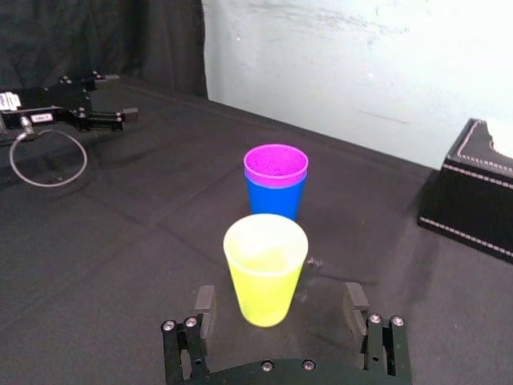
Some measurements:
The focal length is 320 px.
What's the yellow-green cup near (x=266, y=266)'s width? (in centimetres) 5.8 cm
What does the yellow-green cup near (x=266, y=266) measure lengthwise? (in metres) 0.093 m
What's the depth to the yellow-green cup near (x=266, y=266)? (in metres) 0.288 m
